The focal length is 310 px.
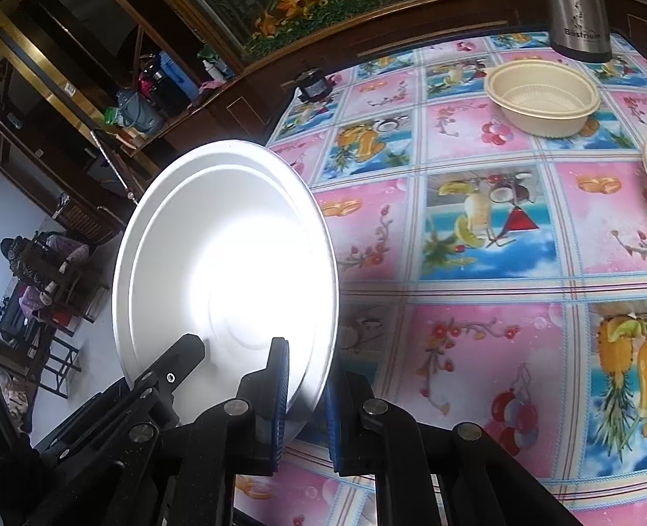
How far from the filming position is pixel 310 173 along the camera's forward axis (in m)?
0.422

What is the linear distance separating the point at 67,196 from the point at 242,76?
327.1 centimetres

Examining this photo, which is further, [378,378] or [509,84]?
[509,84]

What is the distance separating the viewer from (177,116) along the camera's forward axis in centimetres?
144.4

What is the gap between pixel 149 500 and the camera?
4.5 centimetres

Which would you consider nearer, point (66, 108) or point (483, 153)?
point (483, 153)

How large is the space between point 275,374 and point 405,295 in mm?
181

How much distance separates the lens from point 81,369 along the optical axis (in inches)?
81.15

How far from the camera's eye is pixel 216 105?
133.0 centimetres

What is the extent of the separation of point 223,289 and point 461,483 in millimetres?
163

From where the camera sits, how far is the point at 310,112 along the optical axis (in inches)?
21.43

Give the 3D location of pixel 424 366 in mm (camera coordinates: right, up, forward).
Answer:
(75, -75, 212)

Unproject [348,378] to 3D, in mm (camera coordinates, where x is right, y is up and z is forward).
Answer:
(8, -37, 94)

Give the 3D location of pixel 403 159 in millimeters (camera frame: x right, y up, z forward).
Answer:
(95, 121, 344)

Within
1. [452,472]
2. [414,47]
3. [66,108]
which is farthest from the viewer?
[66,108]

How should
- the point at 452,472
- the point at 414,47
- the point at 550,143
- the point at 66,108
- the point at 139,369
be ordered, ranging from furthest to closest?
the point at 66,108, the point at 414,47, the point at 550,143, the point at 139,369, the point at 452,472

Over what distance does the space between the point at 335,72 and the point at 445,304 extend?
0.598 meters

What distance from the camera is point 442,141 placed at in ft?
1.083

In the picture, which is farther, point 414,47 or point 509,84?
point 414,47

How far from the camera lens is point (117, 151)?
5.891 ft

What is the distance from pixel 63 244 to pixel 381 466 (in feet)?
11.879

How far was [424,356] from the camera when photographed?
21.7cm

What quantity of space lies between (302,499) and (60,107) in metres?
2.606
